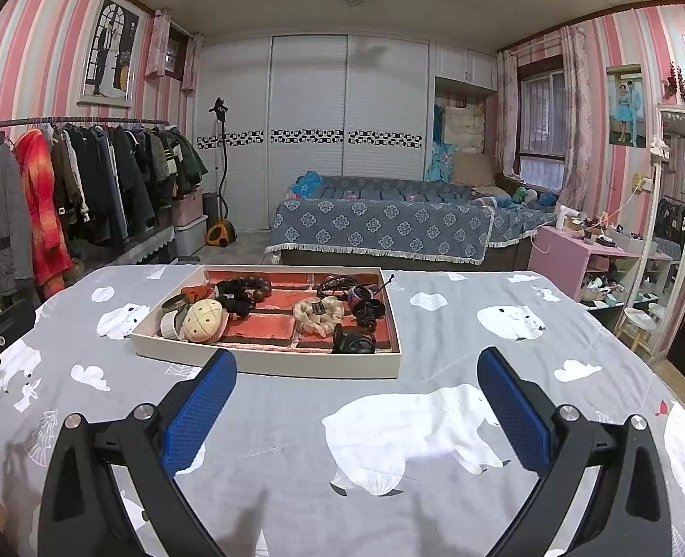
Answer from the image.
Q1. Check whether the point at (318, 125) lies at a greater depth than the round cream pincushion-like ball seen at (205, 319).
A1. Yes

Q2. Tell me the distance between the point at (159, 262) and the round cream pincushion-like ball seen at (205, 319). I need it in mm. Digits only.
A2. 2332

Q3. The point at (316, 343) — depth, in mm? Digits only.
A3. 359

Q4. Is the point at (444, 135) nearer to the camera than the point at (483, 369), or the other way round?
A4. point at (483, 369)

Q5. Measure the straight-line distance from the point at (247, 296) to the point at (316, 343). I need it in mm. Digits only.
A5. 135

